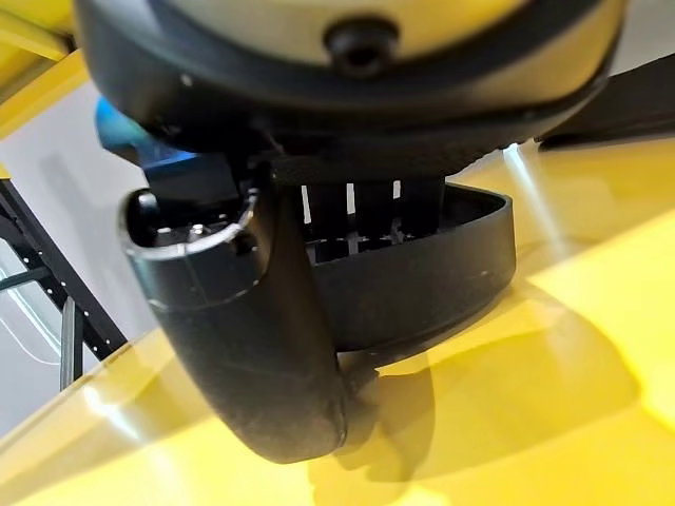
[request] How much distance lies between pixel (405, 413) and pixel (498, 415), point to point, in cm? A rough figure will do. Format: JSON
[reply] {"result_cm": 3}
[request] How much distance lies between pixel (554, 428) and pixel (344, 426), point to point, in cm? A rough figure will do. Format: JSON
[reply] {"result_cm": 5}
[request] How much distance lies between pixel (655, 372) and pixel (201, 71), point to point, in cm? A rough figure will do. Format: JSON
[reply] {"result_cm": 11}
